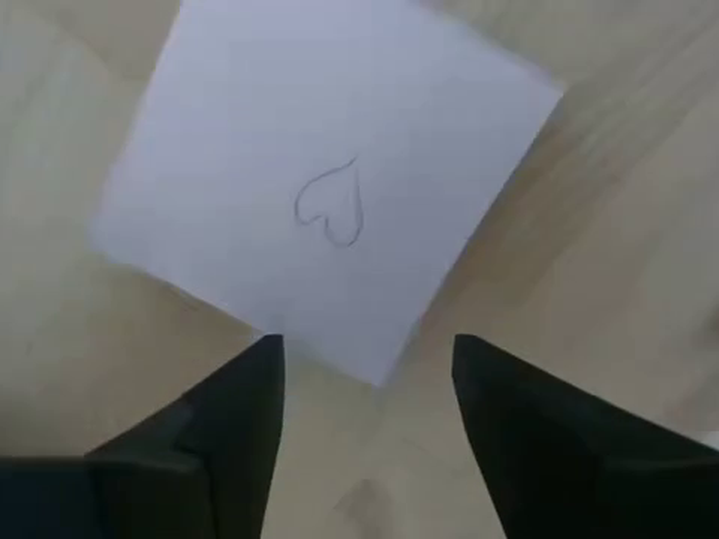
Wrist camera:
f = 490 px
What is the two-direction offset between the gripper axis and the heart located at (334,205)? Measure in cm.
To center the heart located at (334,205) on the tool axis, the gripper moves 0.9 centimeters to the left and 3.4 centimeters up.
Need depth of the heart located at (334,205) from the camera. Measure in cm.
I'd say 10.3 centimeters.
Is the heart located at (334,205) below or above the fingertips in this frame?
The heart located at (334,205) appears above the fingertips in the frame.
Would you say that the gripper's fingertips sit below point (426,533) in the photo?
No.
